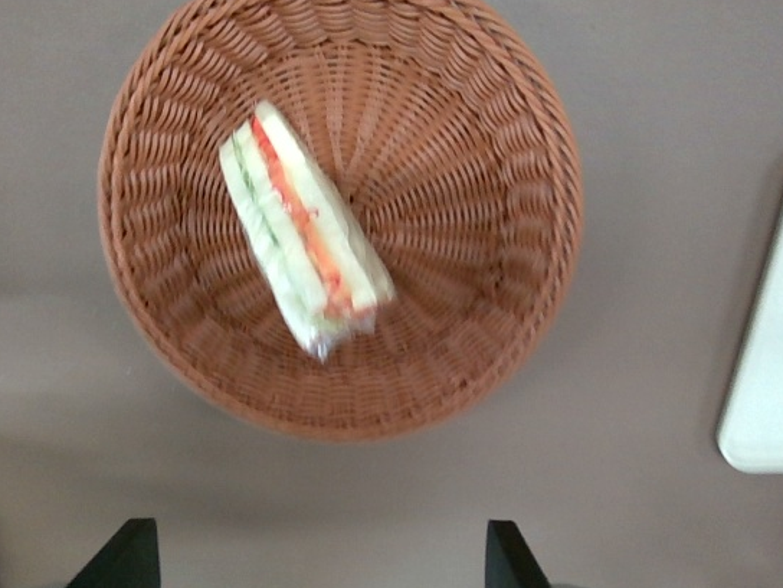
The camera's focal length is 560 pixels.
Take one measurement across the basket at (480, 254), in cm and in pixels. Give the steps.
Actual size ≈ 28.8 cm
Edges: (100, 218), (580, 218)
Apparent size = 580 - 100 = 480 px
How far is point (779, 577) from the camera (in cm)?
52.5
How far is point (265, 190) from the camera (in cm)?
31.5
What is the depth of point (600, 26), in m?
0.34
